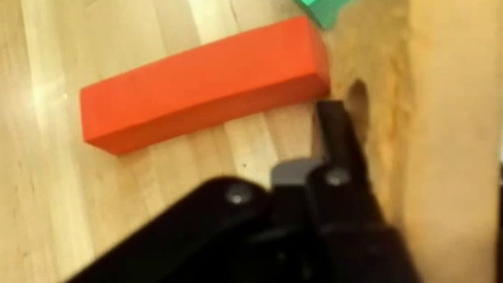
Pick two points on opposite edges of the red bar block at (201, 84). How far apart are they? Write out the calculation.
Physical span ≈ 5.0 cm
Opposite edges: (192, 48), (213, 126)
Apparent span = sqrt((213 - 192)^2 + (126 - 48)^2) = 81 px
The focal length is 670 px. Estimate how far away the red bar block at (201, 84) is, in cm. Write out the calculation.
Depth = focal length * physical span / apparent span = 670 * 5.0 / 81 = 41.4 cm
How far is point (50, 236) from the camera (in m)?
0.440
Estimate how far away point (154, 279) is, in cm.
9.5
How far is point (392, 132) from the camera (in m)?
0.122
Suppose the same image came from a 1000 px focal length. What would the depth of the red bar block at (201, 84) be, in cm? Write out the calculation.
Depth = focal length * physical span / apparent span = 1000 * 5.0 / 81 = 61.7 cm
